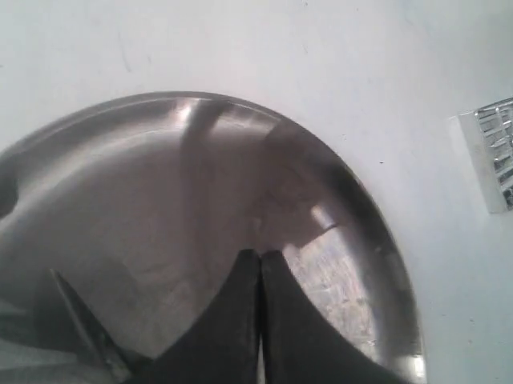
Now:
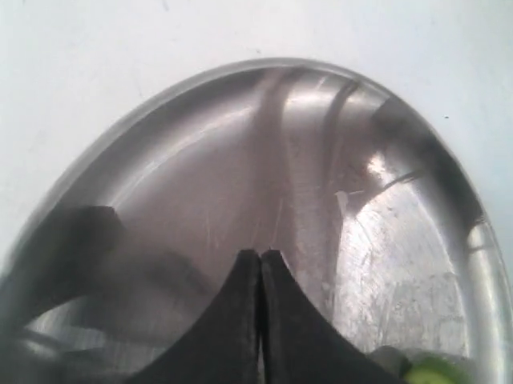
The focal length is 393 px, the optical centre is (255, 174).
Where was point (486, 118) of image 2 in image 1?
[412, 167]
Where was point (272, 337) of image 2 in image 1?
on the gripper
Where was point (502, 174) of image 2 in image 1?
[426, 216]
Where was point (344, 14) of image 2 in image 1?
[288, 77]
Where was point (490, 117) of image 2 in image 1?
[416, 165]
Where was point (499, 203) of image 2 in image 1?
[422, 242]
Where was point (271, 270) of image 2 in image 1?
on the gripper
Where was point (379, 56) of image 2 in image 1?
[318, 113]
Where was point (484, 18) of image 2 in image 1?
[414, 79]
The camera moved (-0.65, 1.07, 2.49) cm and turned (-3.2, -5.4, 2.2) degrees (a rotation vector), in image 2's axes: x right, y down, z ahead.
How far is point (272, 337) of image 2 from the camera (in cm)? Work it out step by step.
Match in image 1: it moves with the camera, so can't triangulate
Depth by eye: about 7.3 cm
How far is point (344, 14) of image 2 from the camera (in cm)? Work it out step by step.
Match in image 1: (288, 77)
Lens distortion: small
Without the rotation = (288, 77) rotated by (3.2, 5.4, -2.2) degrees = (322, 50)
Shift in y = 50 - 14 = 36 px
Pixels from centre = 50 - 174 = -124 px
Depth = (focal length * move down - pixels from centre * move ahead) / shift = (393 * 1.07 - (-124) * 2.49) / 36 = (420.51 - (-308.76)) / 36 = 729.27 / 36 = 20.3 cm
